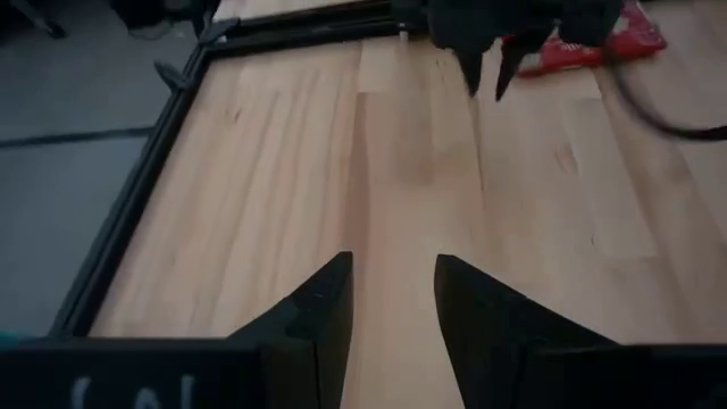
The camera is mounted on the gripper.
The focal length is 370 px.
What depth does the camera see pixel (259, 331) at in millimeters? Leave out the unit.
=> 62
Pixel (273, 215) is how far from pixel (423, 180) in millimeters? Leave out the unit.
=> 164
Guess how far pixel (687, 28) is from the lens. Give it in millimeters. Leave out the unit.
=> 443
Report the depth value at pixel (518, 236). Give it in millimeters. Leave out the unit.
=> 335
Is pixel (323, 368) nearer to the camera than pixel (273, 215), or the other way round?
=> pixel (323, 368)
